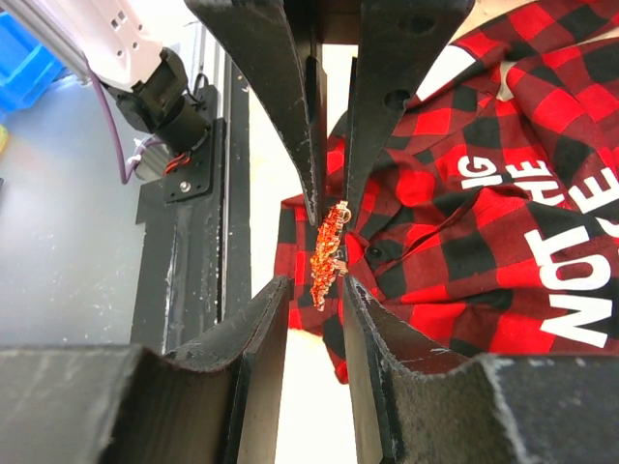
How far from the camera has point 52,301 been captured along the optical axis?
49.8 centimetres

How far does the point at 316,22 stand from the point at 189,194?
15.93 inches

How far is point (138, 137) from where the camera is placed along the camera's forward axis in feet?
1.937

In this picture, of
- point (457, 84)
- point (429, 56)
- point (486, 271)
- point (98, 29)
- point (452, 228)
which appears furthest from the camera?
point (457, 84)

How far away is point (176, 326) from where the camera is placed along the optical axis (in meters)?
0.422

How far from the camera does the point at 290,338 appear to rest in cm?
37.8

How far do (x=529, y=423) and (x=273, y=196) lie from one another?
0.441m

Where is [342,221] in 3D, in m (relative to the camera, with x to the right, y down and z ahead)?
(0.011, -0.007, 0.157)

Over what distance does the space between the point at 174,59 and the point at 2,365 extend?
0.476m

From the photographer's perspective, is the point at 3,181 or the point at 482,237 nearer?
the point at 482,237

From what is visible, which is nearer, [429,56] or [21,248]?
[429,56]

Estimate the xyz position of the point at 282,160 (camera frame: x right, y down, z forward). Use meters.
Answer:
(-0.043, -0.097, 0.480)

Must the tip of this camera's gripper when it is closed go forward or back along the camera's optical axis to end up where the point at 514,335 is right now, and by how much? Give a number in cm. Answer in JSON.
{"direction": "forward", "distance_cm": 11.4}

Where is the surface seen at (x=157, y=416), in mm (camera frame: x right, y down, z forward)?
(-16, 18, 37)

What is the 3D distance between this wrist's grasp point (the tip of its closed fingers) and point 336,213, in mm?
31

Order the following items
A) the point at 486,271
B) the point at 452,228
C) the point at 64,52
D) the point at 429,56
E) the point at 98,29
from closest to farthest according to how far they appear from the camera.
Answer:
1. the point at 429,56
2. the point at 486,271
3. the point at 452,228
4. the point at 98,29
5. the point at 64,52

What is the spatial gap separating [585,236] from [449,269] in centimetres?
9.8

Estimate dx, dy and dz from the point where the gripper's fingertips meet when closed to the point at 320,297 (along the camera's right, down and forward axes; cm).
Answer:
(0.3, 0.8, 1.4)

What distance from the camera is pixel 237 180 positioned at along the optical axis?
493mm

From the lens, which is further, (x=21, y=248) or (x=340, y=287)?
(x=21, y=248)

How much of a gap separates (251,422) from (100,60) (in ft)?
1.389

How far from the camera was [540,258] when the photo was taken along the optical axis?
268 mm

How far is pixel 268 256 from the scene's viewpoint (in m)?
0.427

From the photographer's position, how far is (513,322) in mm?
269

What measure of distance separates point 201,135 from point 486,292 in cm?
41.3

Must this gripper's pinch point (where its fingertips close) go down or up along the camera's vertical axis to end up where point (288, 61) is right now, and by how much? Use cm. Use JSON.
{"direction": "up", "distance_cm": 6.5}

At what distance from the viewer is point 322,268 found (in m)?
0.158
